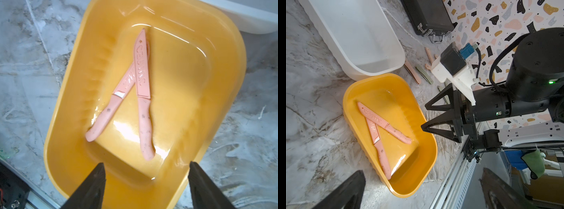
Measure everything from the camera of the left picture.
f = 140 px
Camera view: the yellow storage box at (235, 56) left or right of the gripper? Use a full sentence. With respect to the fingers, the yellow storage box at (235, 56) is located on the right.
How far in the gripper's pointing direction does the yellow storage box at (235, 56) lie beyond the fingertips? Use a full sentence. The forward distance from the fingertips along the gripper's axis to the yellow storage box at (235, 56) is 5.5 centimetres.
